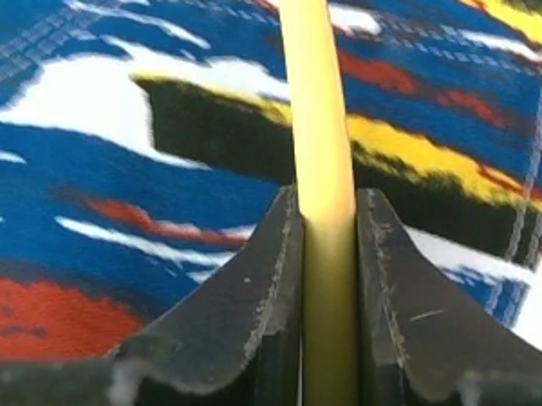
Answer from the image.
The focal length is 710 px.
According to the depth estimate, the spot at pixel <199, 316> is 9.1cm from the camera.
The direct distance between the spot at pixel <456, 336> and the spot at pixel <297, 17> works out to 8.3cm.
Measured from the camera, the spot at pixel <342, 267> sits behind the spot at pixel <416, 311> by 3.5cm.
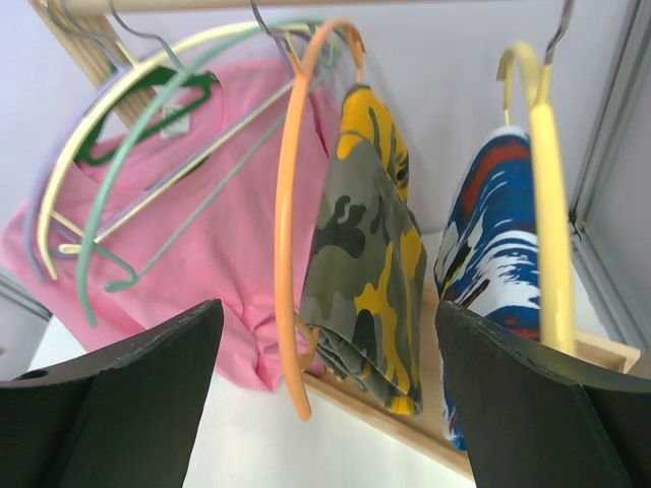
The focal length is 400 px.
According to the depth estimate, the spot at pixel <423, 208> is 73.1cm from the camera.
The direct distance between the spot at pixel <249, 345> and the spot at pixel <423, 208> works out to 39.0cm.
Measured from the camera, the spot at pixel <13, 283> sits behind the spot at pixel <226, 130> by 42.2cm.
